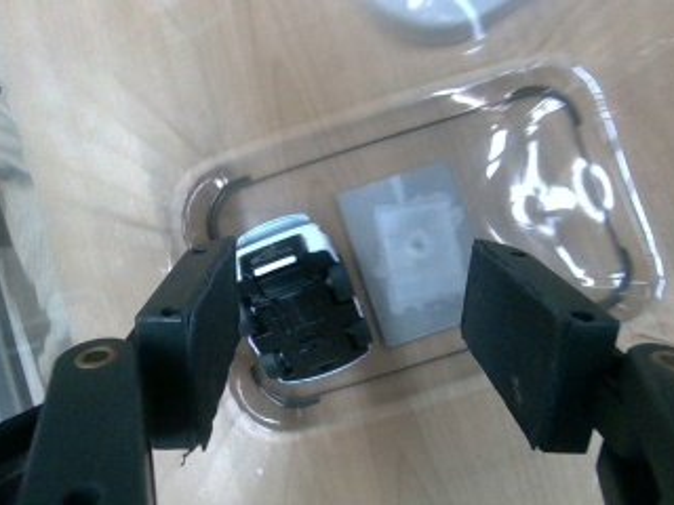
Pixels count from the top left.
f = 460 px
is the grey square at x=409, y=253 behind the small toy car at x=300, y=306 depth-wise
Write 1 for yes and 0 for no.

1

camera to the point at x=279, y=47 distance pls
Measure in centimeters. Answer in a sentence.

From the viewpoint of this photo, the point at x=279, y=47 is 20.7 cm away.

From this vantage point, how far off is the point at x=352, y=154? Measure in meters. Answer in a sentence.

From the lens, the point at x=352, y=154 is about 0.205 m away.

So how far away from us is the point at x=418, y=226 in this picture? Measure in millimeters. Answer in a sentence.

Looking through the camera, the point at x=418, y=226 is about 203 mm away.

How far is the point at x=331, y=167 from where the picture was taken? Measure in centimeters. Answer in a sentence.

The z-distance from the camera to the point at x=331, y=167 is 20.4 cm.

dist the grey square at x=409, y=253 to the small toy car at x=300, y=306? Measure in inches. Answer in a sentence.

The small toy car at x=300, y=306 lies at a distance from the grey square at x=409, y=253 of about 2.6 in.

